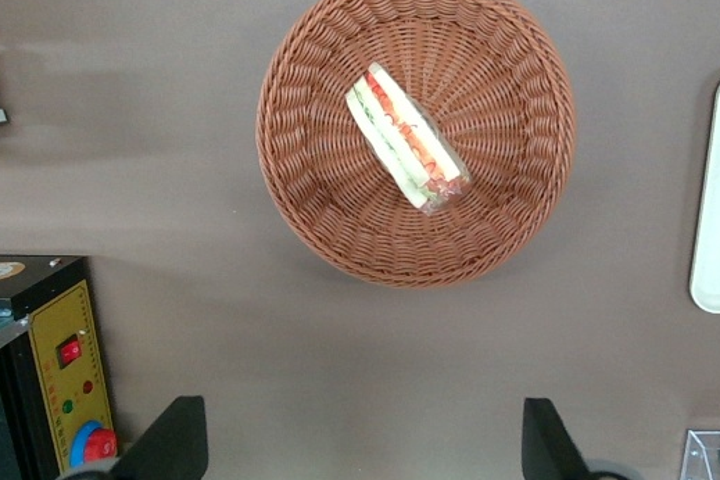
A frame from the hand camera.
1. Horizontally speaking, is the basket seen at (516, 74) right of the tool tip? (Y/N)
Y.
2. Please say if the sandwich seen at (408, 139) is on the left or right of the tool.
Right.
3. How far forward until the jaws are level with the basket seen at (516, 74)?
0.376 meters.
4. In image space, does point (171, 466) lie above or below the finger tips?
Below.
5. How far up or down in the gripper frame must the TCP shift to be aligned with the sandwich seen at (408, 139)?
Up: 0.082 meters.
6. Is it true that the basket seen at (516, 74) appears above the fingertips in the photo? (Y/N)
Y.
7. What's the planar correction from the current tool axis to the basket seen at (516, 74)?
Right: 0.117 meters / up: 0.144 meters.
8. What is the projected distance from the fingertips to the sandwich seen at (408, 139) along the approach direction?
0.306 meters.
